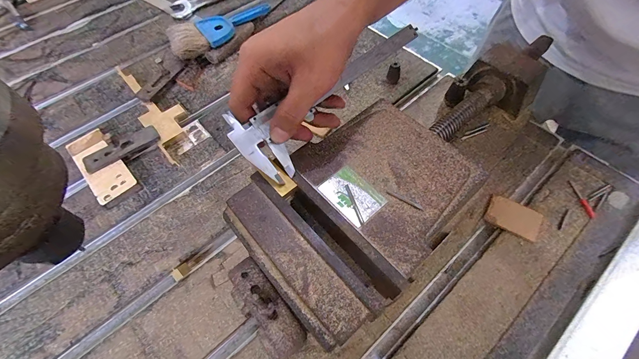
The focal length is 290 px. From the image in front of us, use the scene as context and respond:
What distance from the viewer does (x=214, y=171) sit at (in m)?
0.396

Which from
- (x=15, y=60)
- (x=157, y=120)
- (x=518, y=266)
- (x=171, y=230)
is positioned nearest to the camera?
(x=518, y=266)

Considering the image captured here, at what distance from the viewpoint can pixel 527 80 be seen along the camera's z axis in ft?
1.011

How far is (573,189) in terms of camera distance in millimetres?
346

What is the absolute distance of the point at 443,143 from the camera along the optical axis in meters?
0.267

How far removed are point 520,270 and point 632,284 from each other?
0.114m

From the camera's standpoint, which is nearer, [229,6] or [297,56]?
[297,56]

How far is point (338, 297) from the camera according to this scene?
203mm

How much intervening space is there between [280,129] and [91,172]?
0.310m

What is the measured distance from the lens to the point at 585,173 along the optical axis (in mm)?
360

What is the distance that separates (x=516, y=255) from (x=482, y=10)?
1867 millimetres

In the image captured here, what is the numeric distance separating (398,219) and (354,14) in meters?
0.162

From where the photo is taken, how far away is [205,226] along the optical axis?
34.8 centimetres

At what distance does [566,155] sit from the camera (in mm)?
381

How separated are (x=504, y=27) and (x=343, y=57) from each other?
398 millimetres

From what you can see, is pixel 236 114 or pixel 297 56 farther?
pixel 236 114

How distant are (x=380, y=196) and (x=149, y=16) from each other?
2.096 ft

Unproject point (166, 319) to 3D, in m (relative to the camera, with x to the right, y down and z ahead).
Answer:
(-0.158, 0.144, 0.298)

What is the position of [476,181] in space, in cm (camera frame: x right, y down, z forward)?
(13.4, 0.1, 24.6)

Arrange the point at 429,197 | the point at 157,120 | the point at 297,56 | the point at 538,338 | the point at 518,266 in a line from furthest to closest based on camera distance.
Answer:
the point at 157,120
the point at 518,266
the point at 538,338
the point at 429,197
the point at 297,56

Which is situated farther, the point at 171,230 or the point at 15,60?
the point at 15,60

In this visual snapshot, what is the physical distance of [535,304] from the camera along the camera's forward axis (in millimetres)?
287

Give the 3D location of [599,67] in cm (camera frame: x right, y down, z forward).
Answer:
(36.1, -14.4, 37.3)
